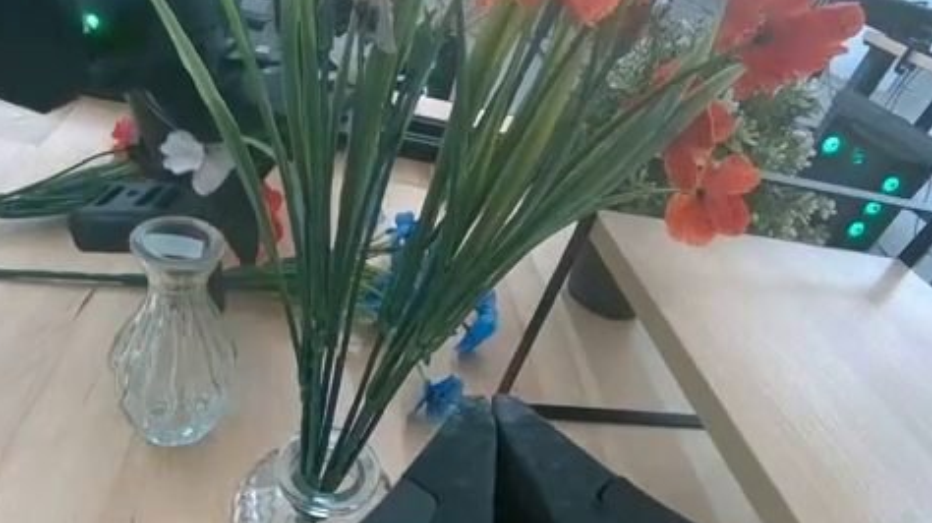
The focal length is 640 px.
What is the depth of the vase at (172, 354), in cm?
32.0
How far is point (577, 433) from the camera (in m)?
0.400
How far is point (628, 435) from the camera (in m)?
0.411
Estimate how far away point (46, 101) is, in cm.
24.2
